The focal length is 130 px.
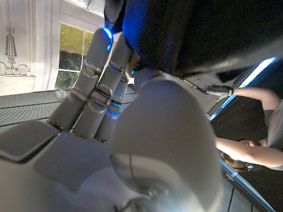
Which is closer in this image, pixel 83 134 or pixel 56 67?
pixel 83 134

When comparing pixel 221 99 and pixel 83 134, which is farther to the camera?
pixel 221 99

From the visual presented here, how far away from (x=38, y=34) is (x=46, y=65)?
0.255 feet

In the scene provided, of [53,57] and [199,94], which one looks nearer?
[53,57]

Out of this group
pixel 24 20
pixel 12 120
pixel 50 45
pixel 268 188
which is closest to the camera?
pixel 24 20

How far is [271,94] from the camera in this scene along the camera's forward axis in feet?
4.31

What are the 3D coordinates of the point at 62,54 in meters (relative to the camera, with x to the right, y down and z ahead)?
(-0.253, -0.153, 0.387)

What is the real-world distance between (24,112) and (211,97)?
211.1cm

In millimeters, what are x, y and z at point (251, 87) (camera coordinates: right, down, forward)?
(1060, -166, 1497)

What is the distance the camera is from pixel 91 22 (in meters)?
0.42

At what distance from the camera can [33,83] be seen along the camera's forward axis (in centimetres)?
37.7

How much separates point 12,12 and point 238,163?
158.8 centimetres

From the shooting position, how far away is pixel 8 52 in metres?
0.29

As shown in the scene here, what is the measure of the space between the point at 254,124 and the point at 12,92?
2.08 metres

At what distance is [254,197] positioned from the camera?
1755 millimetres

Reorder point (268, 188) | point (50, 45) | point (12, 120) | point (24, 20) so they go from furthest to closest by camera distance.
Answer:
point (268, 188), point (12, 120), point (50, 45), point (24, 20)

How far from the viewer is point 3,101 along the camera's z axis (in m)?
1.00

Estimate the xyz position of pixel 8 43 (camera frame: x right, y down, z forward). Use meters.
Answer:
(-0.343, -0.152, 0.291)

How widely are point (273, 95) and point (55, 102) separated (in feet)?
6.64

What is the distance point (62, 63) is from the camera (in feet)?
1.29

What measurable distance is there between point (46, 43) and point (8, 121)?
1.04 m

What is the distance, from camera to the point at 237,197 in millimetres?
1768

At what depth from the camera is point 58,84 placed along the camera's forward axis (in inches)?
17.35
